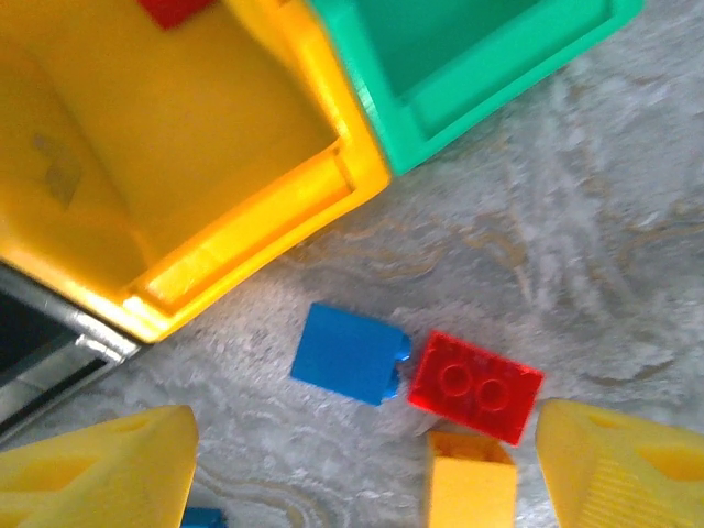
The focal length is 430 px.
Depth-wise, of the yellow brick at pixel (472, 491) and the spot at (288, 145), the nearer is the yellow brick at pixel (472, 491).
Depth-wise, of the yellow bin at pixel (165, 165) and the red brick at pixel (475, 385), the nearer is the red brick.
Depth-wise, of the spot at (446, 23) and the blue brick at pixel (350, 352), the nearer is the blue brick at pixel (350, 352).
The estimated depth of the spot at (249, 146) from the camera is 8.1 inches.
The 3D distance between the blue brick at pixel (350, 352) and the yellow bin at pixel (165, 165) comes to 5.0 inches.
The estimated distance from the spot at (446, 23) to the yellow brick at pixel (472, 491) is 8.1 inches.
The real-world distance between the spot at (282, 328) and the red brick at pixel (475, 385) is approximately 3.6 inches.
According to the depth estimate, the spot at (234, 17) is 8.3 inches from the camera.
